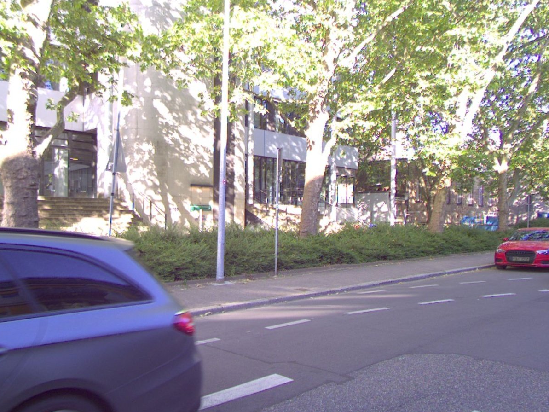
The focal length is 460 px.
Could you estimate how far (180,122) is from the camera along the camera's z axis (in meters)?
19.6

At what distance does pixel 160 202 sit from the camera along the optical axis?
18798 millimetres

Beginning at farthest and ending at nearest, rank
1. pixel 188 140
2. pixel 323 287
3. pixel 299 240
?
pixel 188 140, pixel 299 240, pixel 323 287

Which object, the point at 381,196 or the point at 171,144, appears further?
the point at 381,196

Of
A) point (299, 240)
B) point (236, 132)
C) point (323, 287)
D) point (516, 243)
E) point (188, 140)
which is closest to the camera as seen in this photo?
point (323, 287)

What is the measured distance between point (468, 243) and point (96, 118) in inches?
688

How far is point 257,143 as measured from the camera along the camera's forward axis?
30.0 metres

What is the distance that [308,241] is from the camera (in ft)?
44.7

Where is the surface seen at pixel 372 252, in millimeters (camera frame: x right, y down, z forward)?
(3182, 1486, 15690)

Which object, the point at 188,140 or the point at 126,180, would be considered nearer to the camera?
the point at 126,180

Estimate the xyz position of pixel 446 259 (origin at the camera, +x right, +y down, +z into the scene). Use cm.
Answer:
(622, 192, 1779)

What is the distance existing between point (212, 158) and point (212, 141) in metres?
0.75

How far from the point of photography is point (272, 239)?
1331cm

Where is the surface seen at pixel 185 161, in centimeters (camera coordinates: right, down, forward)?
(-393, -187, 1977)

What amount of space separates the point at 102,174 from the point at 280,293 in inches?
520

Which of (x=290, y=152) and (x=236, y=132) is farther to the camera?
(x=290, y=152)

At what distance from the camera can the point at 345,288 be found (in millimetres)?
10877

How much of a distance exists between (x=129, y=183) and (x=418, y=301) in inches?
516

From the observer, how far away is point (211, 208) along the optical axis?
2084 cm

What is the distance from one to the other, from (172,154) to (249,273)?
9.50 meters

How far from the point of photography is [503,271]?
613 inches

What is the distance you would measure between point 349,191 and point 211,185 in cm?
1920

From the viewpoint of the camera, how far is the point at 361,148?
4222cm
